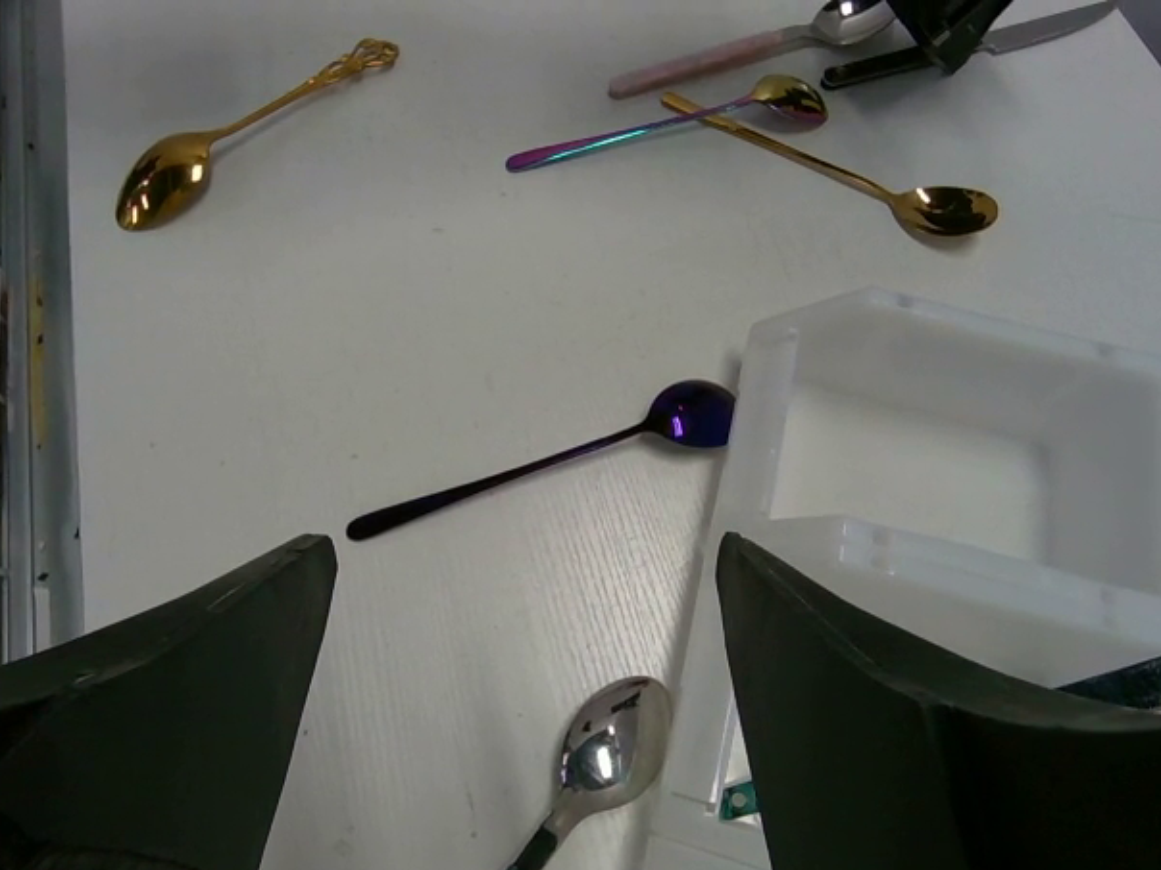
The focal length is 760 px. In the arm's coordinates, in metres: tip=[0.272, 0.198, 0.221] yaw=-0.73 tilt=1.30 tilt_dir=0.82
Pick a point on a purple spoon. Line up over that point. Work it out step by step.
Purple spoon: pixel (783, 95)
Where the gripper would land: (516, 690)
Gap right in the image: about 0.154 m
Gap up in the image: about 0.350 m
Image right, in the arm's axes = (cos(yaw), sin(yaw)) = (cos(-0.73), sin(-0.73)) = (0.745, -0.667)
Image up, in the arm's axes = (-sin(yaw), cos(yaw)) = (0.667, 0.745)
Move = gap right * image right + gap up * image up = 0.154 * (0.745, -0.667) + 0.350 * (0.667, 0.745) = (0.348, 0.158) m
Goal = tip + move = (0.272, 0.198) + (0.348, 0.158) = (0.620, 0.356) m
Distance to move = sqrt(0.348^2 + 0.158^2) = 0.382 m
Lined up already (within 0.02 m)? 0.382 >= 0.02, so no
